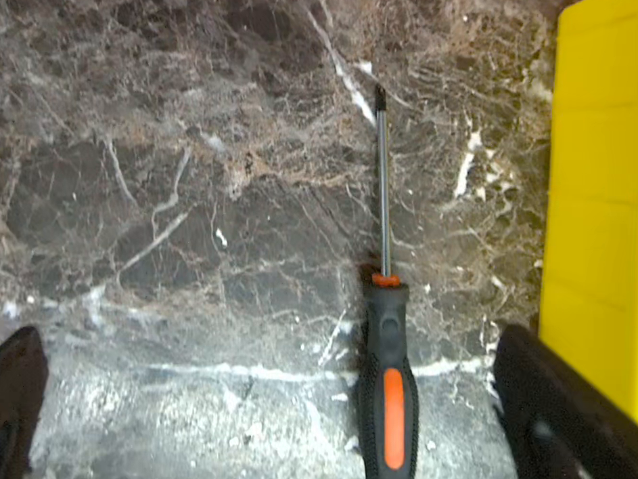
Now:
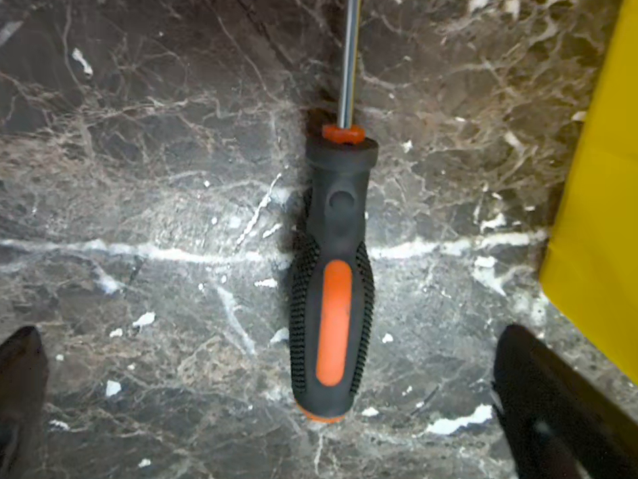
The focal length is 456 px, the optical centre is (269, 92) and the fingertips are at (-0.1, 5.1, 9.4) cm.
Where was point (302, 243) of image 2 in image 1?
[364, 363]
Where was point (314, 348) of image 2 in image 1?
[381, 441]
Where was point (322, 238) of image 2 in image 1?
[379, 353]
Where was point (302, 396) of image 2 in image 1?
out of view
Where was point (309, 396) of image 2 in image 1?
out of view
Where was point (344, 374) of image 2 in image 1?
[404, 460]
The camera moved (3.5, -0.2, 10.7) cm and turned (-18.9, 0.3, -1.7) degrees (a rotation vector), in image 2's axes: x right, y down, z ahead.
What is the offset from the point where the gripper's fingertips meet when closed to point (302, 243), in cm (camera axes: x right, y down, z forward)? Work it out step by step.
Same point in image 1: (364, 363)
Lens distortion: small, but non-square pixels can throw off triangulation
Depth ≈ 16.0 cm
Right of the camera ≈ 1.2 cm
Down from the camera ≈ 4.9 cm
From the fingertips = (right, down, depth) − fingertips = (1.2, 4.9, 16.0) − (-0.1, 5.1, 9.4) = (1.3, -0.2, 6.6) cm
Between the fingers? no
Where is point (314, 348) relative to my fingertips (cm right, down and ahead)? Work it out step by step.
Same point in image 1: (381, 441)
Lens distortion: small, but non-square pixels can throw off triangulation
Depth ≈ 15.0 cm
Right of the camera ≈ 1.5 cm
Down from the camera ≈ 7.9 cm
From the fingertips = (right, down, depth) − fingertips = (1.5, 7.9, 15.0) − (-0.1, 5.1, 9.4) = (1.6, 2.8, 5.6) cm
Between the fingers? no
